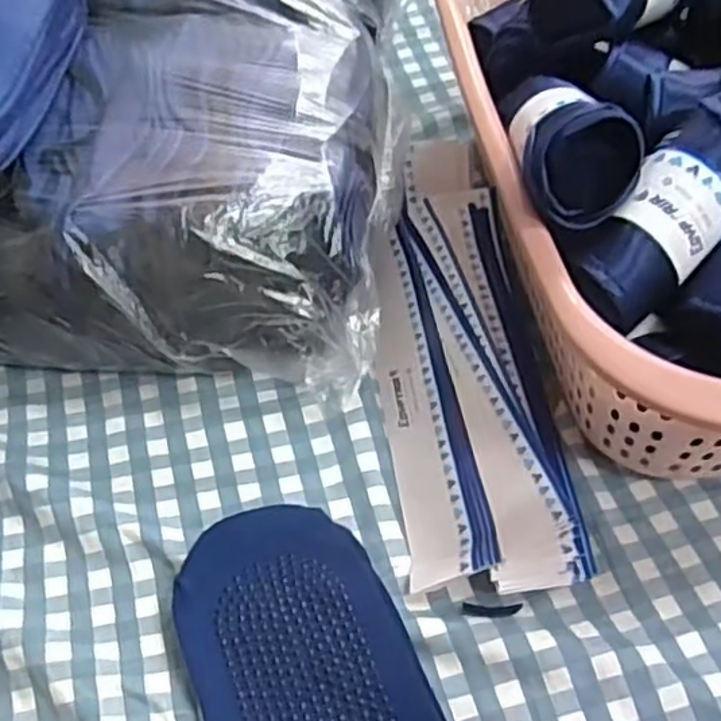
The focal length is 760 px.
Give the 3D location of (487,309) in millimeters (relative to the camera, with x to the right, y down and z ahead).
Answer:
(65, -21, 406)

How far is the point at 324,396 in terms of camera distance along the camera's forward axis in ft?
1.222

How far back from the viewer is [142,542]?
1.112 ft

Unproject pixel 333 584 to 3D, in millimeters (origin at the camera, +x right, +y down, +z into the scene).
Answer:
(-12, 98, 313)

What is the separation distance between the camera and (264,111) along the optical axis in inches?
15.89

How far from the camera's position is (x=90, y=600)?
328mm

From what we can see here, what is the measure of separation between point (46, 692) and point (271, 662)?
0.096 metres

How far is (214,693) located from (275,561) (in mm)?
61

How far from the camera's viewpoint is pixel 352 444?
14.57 inches

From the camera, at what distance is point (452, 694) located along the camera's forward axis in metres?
0.294

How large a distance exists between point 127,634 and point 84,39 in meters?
0.309

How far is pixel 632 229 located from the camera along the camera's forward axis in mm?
304

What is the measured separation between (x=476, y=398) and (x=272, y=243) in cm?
11.8

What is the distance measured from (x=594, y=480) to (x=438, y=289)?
0.129 m

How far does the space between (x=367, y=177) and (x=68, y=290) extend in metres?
0.158

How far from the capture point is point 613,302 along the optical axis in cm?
30.0

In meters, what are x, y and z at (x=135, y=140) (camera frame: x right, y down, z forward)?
(-0.109, -0.100, 0.384)

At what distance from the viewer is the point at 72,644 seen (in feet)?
1.014
